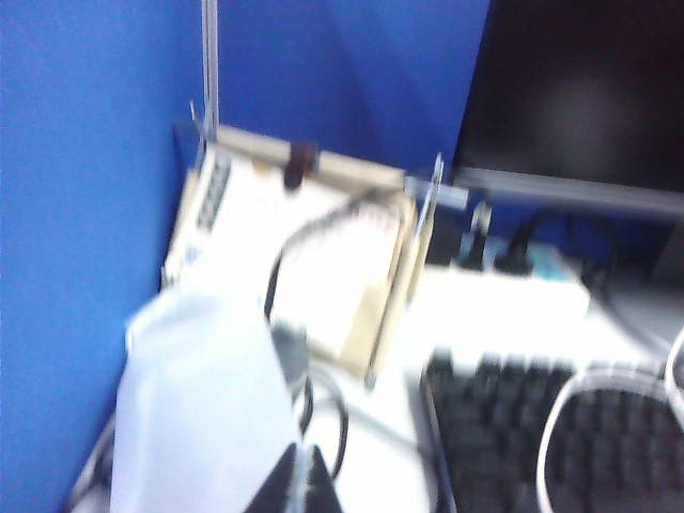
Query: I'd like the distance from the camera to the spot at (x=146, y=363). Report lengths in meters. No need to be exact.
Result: 0.30 m
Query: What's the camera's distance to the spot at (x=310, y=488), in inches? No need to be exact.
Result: 3 in
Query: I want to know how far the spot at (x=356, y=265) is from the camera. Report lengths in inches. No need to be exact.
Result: 15 in
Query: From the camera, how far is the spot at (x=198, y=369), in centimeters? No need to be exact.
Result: 29 cm
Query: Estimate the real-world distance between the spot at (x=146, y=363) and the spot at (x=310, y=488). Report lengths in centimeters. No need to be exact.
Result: 25 cm
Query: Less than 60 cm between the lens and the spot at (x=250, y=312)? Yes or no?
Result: yes
